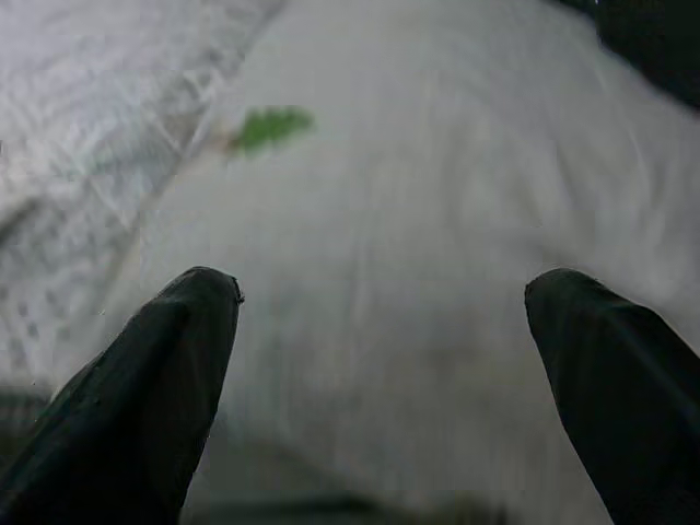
1. Check whether the spot at [211, 166] lies at a greater depth than the pillow at [438, 275]. (yes/no)
Yes
2. What's the depth of the spot at [253, 422] in this frame in centimeters? Digits only.
18.9
3. As seen in the photo, which lies farther from the camera: the spot at [329, 144] or the spot at [205, 24]?
spot at [205, 24]
